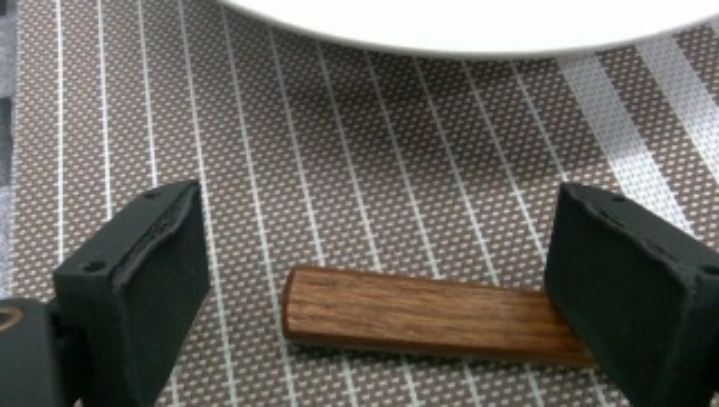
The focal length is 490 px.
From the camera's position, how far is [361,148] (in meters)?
0.13

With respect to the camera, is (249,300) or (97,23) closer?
(249,300)

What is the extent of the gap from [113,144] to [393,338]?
93mm

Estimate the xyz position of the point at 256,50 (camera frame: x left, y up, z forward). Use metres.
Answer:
(0.030, 0.045, 0.143)

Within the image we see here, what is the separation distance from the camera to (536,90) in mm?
134

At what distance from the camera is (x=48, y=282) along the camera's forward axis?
0.12m

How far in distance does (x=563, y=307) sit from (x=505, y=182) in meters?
0.04

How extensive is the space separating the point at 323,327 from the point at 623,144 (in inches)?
3.52

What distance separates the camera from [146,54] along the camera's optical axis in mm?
144

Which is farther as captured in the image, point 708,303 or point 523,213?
point 523,213

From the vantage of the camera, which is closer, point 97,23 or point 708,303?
point 708,303

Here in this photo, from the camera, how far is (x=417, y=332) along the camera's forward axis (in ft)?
0.33

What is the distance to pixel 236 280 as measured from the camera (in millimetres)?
115

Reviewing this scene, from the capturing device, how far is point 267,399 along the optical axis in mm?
104

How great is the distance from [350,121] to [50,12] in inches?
4.12

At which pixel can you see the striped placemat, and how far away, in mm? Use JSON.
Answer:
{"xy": [343, 153], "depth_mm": 128}

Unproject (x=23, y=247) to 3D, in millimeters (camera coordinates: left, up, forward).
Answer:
(86, -11, 121)

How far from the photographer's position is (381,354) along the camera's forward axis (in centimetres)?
10.7
